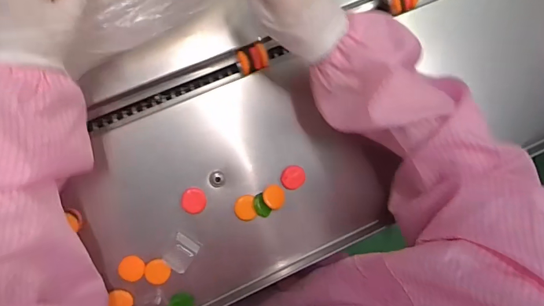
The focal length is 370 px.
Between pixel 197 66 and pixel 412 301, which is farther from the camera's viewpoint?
pixel 197 66

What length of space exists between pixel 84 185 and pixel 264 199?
0.20 m

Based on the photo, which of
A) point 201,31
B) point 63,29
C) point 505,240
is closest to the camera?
point 505,240

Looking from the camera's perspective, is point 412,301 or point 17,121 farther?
point 412,301

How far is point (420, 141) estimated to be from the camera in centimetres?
35.4

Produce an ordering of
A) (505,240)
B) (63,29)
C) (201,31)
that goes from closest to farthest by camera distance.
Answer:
(505,240), (63,29), (201,31)

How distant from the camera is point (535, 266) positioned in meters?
0.27

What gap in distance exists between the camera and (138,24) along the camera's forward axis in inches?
15.00

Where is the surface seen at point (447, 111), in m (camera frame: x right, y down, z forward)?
(0.159, -0.038, 0.338)

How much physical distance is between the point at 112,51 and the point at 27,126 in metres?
0.13

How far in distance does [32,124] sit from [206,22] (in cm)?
21.9

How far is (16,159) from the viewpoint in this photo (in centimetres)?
28.8

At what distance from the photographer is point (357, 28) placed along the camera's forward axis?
0.33 metres

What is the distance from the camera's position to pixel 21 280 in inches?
11.77

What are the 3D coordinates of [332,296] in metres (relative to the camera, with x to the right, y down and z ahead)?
(0.066, 0.157, 0.407)

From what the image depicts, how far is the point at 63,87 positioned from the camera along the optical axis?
31.4 cm

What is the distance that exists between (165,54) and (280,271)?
29.7 centimetres

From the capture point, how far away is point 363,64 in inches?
12.38

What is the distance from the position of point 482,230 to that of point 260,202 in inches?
8.98

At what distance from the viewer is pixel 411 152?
36.6cm

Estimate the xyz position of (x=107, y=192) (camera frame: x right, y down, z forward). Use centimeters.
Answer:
(-18.7, 4.4, 42.4)

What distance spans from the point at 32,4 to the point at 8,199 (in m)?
0.15

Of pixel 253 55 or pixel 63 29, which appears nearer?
pixel 63 29
